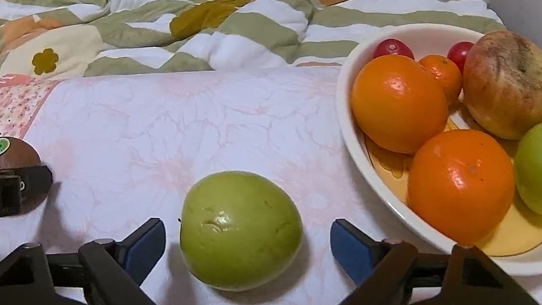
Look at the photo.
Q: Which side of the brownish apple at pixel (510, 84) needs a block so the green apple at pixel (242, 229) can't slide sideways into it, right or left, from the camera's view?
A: Left
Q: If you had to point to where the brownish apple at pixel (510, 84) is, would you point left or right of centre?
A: Right
